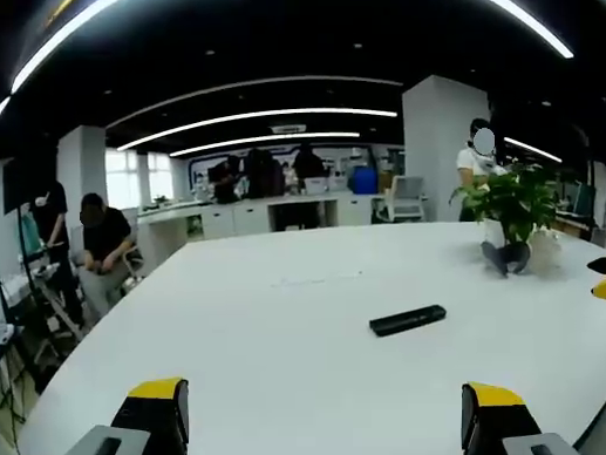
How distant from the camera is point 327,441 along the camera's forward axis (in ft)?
0.61

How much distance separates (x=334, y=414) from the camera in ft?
0.73

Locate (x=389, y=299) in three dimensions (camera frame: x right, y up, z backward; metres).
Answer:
(0.177, -0.146, -0.471)

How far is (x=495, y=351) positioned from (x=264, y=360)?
0.36 metres

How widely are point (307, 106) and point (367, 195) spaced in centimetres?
211.8

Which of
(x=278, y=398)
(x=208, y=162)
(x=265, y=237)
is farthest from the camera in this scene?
(x=208, y=162)

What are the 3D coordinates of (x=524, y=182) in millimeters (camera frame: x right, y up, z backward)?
(625, 158, -493)

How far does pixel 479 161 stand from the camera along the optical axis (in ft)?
4.05

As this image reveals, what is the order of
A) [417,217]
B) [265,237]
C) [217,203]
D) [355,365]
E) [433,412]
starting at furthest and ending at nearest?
[217,203], [417,217], [265,237], [355,365], [433,412]

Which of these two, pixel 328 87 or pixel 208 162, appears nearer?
pixel 328 87

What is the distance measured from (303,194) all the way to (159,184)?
10.184 ft

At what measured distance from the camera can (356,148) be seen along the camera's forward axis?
4629mm

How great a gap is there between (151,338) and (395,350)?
0.44 m

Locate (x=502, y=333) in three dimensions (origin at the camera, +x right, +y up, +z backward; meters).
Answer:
(0.340, -0.172, -0.293)

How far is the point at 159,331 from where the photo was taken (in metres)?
0.41

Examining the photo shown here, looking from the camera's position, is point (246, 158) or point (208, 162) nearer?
point (246, 158)

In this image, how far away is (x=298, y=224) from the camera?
118.64 inches

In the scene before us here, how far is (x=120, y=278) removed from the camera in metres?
1.45

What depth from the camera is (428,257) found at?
0.69 meters

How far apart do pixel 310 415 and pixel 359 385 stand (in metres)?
0.08

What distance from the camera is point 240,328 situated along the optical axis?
415 mm

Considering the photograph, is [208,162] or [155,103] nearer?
[155,103]

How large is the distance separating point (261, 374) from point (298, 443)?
12.5cm
